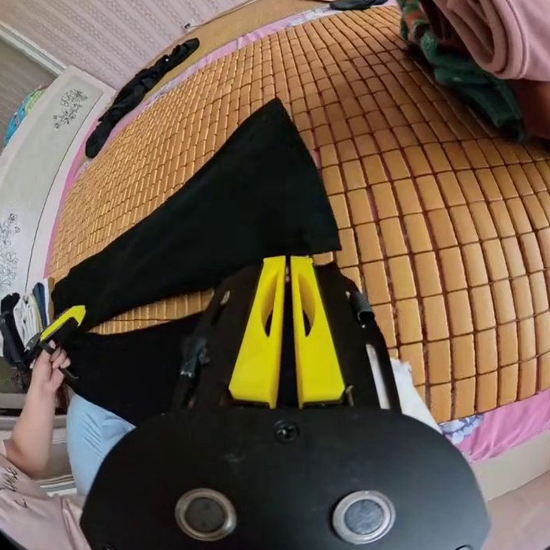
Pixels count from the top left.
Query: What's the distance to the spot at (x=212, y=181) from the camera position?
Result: The camera sees the spot at (x=212, y=181) at a depth of 25.6 centimeters.
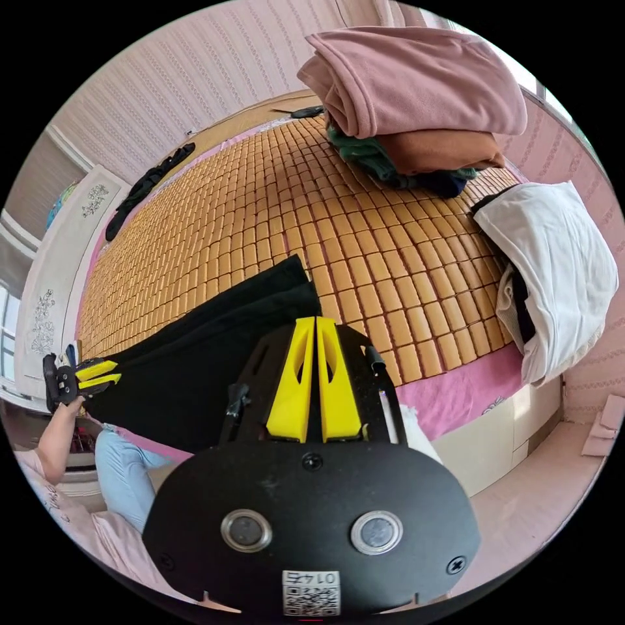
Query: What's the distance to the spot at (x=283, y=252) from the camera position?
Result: The camera sees the spot at (x=283, y=252) at a depth of 21.5 centimeters.
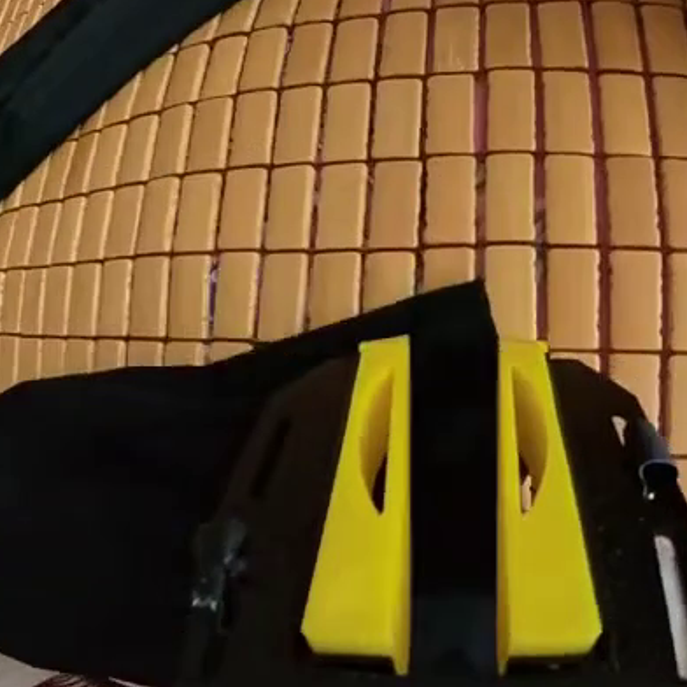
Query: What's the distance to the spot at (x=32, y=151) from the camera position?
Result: The camera sees the spot at (x=32, y=151) at a depth of 24.3 centimeters.
